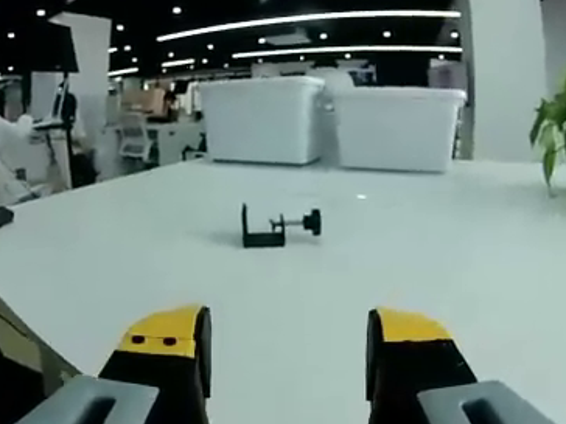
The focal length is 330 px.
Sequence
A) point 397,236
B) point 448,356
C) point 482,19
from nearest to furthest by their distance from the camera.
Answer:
point 448,356, point 397,236, point 482,19

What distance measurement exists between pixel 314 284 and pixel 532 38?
3.084m

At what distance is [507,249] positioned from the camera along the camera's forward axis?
37.5cm

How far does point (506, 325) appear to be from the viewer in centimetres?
23.4

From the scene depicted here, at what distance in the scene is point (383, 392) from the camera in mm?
70

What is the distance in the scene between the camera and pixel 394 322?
0.097 meters

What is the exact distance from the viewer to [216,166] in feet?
3.403

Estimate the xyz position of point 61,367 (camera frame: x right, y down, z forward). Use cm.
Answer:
(-18.3, 14.2, 20.9)

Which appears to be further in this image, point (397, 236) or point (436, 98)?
point (436, 98)

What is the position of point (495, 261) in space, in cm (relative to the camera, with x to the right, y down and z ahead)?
(26.3, 7.4, 34.9)

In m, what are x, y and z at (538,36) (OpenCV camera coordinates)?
(2.281, -1.415, 1.918)

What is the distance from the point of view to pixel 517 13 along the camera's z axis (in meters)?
1.932

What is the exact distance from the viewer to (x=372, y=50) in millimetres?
4511

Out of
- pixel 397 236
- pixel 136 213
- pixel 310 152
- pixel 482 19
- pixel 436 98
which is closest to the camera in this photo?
pixel 397 236

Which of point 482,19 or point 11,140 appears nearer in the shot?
point 11,140

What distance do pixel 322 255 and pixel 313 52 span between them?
197.43 inches

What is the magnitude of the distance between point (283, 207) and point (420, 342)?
0.531 m

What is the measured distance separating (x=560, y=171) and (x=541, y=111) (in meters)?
0.385

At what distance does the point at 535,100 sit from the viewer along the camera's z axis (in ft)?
6.913

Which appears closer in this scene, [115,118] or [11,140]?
[11,140]

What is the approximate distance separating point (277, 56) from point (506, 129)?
3.653 metres

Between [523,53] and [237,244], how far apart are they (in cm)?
298.1

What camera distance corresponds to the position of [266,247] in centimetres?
44.1
